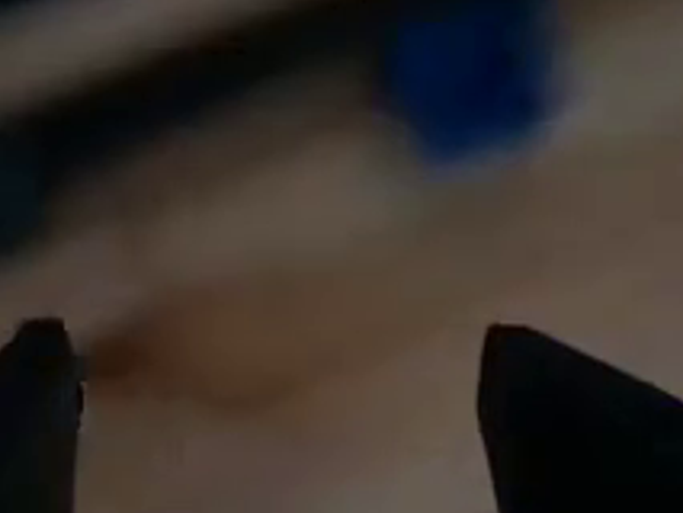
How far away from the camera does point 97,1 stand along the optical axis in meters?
0.239

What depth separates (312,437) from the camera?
25.1 centimetres

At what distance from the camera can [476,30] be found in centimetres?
23.8

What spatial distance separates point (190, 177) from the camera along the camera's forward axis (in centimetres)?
24.8

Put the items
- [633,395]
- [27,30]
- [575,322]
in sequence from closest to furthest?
[633,395]
[27,30]
[575,322]

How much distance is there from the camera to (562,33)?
0.869ft

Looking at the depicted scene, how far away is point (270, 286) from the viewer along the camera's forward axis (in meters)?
0.250

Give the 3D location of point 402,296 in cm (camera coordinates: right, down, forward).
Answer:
(1.4, 0.9, 25.6)

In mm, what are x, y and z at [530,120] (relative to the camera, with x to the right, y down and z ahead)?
(42, -31, 243)

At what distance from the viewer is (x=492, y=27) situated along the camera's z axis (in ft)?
0.786

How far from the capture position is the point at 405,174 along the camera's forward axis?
0.842ft

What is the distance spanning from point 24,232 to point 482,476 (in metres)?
0.123

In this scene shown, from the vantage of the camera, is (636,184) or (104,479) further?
(636,184)

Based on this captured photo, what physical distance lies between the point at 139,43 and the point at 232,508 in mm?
111

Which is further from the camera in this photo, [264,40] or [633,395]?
[264,40]

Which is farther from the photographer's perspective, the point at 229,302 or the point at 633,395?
the point at 229,302

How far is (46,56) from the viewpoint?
232 mm

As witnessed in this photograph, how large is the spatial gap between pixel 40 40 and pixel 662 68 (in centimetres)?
15.3

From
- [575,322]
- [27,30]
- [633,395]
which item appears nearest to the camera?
[633,395]

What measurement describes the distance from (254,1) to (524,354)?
0.511 feet

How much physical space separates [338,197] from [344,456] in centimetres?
6.2

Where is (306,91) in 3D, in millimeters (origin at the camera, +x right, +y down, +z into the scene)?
(-9, -40, 254)

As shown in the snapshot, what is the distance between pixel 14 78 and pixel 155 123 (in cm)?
3.4
